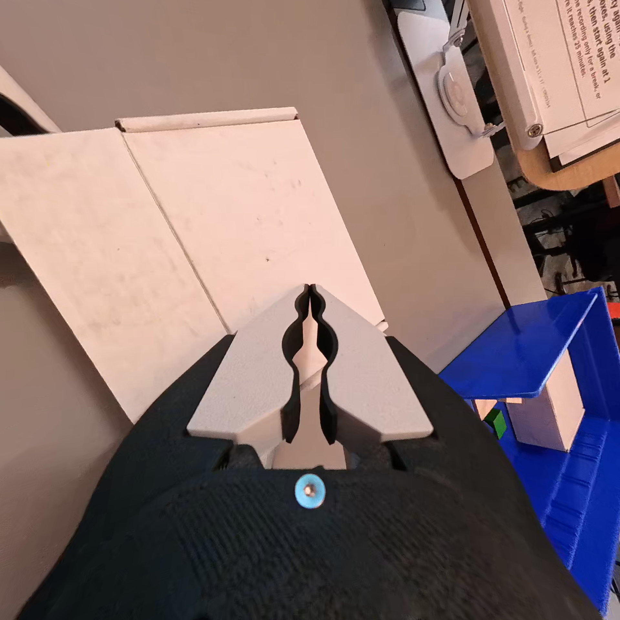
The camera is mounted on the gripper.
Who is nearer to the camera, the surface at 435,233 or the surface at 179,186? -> the surface at 179,186
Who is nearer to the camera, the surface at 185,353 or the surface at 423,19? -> the surface at 185,353
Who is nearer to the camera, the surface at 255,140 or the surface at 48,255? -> the surface at 48,255
